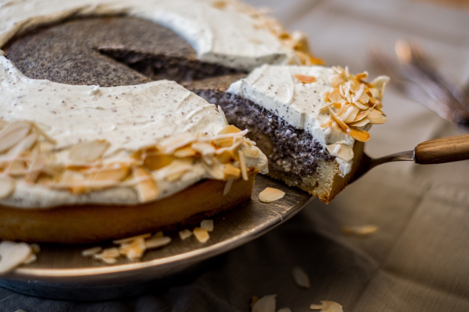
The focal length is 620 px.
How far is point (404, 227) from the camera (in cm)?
37.4
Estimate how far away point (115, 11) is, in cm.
40.6
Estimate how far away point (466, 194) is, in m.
0.394
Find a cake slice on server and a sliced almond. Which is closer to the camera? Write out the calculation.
Cake slice on server: pixel (302, 119), depth ≈ 31.4 cm
Sliced almond: pixel (88, 150), depth ≈ 27.4 cm
Depths: 27.4 < 31.4
Closer to the camera: sliced almond
